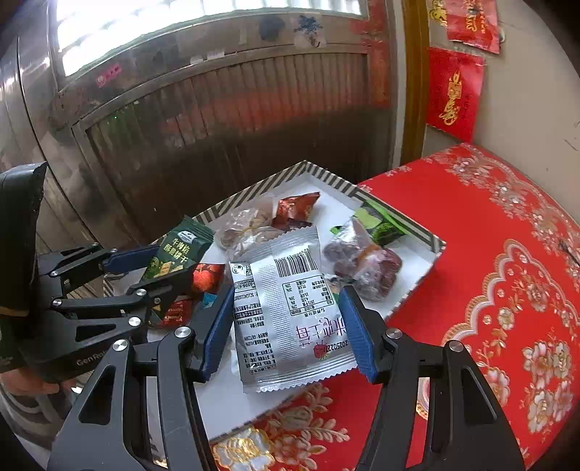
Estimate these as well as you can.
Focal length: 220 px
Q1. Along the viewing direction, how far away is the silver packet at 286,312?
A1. I'd say 4.1 inches.

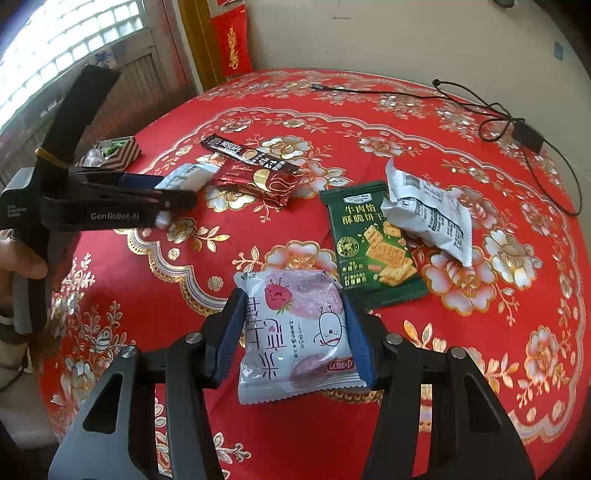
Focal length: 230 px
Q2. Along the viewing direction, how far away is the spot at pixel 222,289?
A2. I'd say 5.6 inches.

